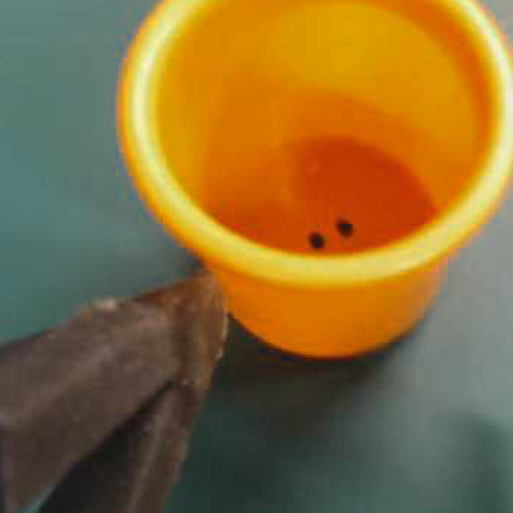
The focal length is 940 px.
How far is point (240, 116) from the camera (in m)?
0.159
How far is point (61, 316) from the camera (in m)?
0.182
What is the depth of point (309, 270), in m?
0.120
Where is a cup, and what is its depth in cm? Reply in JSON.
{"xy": [319, 94], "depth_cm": 16.3}
